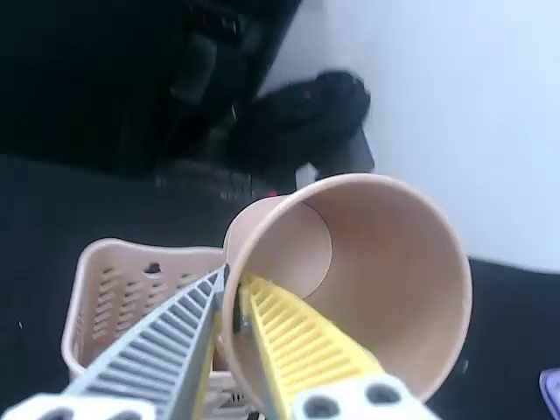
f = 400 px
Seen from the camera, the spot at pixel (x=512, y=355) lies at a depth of 515 mm.
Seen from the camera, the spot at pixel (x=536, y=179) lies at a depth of 663 mm.
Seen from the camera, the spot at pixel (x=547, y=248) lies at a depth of 646 mm.
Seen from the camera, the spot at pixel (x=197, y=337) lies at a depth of 94 mm.
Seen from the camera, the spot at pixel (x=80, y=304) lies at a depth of 265 mm.
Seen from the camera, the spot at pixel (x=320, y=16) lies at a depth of 1100 mm.
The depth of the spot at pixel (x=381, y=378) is 77 mm.
